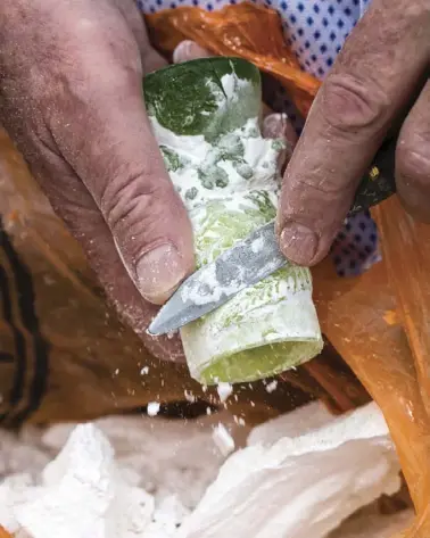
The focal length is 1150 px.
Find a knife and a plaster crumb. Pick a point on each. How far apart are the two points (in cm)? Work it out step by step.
Knife: at (255, 259), depth ≈ 32.5 cm
Plaster crumb: at (223, 439), depth ≈ 42.7 cm
Gap across the image ≈ 6.7 cm
Depth gap = 42.7 − 32.5 = 10.2 cm
Distance = √(gap across the image² + depth gap²) = √(6.7² + 10.2²) = 12.2 cm
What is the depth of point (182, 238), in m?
0.329
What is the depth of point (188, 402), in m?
0.432
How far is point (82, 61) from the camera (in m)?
0.356
